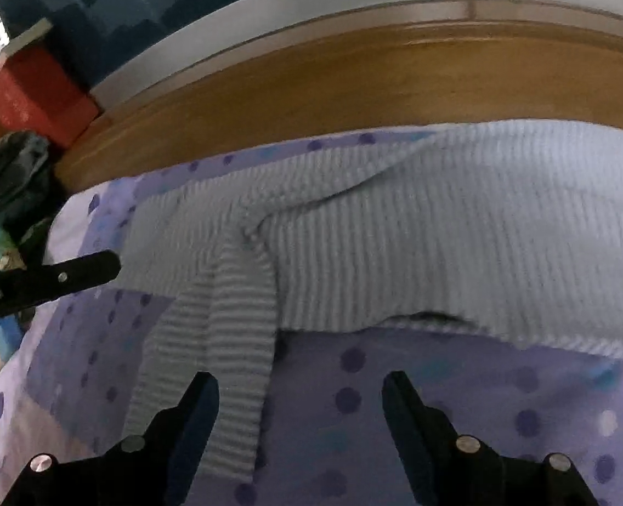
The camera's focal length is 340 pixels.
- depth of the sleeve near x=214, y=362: 17.1 centimeters.
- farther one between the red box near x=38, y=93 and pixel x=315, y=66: The red box near x=38, y=93.
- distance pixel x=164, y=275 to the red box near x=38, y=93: 41.2 centimeters.
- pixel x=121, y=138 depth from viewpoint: 29.4 centimeters.
